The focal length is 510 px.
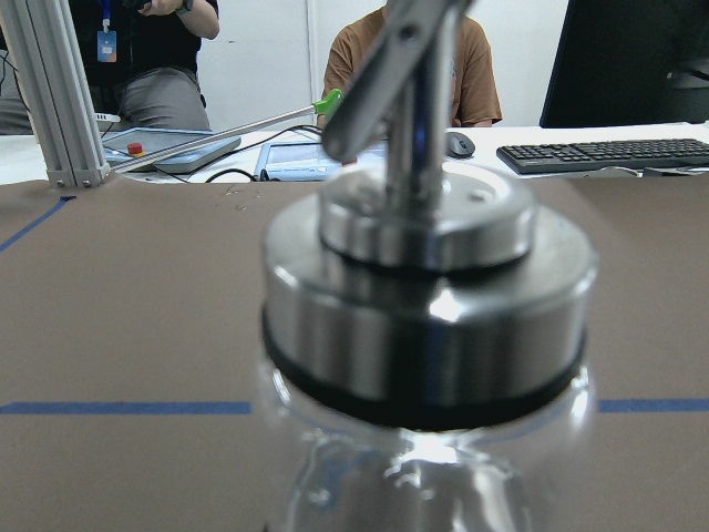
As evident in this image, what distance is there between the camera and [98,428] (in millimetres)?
291

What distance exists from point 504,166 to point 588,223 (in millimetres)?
503

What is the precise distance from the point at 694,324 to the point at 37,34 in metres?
0.682

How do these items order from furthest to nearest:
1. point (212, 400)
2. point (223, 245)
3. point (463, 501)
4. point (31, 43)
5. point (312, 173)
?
point (312, 173)
point (31, 43)
point (223, 245)
point (212, 400)
point (463, 501)

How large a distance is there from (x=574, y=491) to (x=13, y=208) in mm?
631

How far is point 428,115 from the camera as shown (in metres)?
0.265

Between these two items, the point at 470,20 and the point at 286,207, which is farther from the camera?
the point at 470,20

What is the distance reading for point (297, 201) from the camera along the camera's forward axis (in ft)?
1.931

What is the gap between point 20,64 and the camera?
56.4cm

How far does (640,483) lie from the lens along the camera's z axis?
9.97 inches

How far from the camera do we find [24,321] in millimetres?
387

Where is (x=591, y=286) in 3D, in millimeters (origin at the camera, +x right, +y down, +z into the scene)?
(188, 18, 409)

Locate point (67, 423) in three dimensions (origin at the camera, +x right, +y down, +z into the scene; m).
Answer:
(-0.167, 0.092, 0.295)

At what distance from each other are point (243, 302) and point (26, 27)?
16.21 inches

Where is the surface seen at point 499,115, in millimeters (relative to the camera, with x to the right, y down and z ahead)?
(425, -441, 1522)

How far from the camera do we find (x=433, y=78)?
250 millimetres

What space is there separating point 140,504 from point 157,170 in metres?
0.866

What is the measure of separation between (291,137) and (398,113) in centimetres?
96.1

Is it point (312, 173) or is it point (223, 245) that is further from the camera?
point (312, 173)

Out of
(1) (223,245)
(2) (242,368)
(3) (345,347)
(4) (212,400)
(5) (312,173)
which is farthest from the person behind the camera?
(5) (312,173)

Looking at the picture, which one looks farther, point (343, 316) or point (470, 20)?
point (470, 20)

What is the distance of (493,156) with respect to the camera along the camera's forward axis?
1.070m

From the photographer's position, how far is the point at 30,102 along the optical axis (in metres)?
0.583
